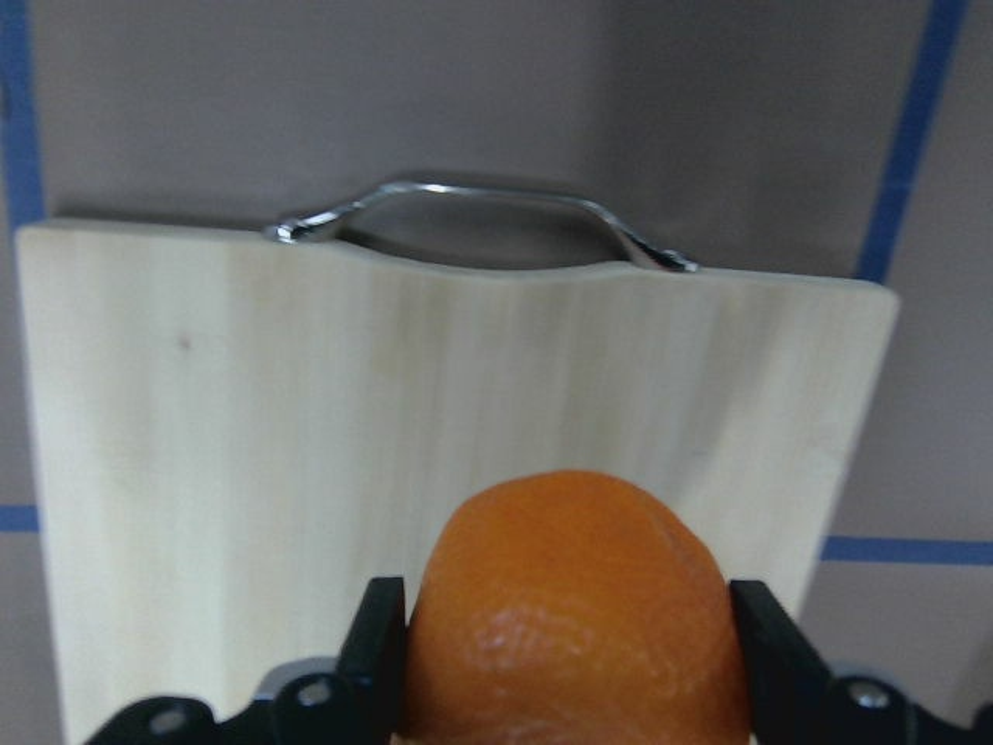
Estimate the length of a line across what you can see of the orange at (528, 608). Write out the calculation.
True size ~ 6.3 cm
Endpoints: (416, 608), (730, 608)
Apparent size = 730 - 416 = 314 px
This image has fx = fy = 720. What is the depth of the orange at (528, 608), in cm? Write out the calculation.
Distance = focal length * true size / apparent size = 720 * 6.3 / 314 = 14.4 cm
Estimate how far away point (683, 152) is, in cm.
20.1
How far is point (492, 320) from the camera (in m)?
0.205
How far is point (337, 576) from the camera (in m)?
0.233
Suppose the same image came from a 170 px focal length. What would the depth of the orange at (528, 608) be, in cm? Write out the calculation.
Distance = focal length * true size / apparent size = 170 * 6.3 / 314 = 3.4 cm
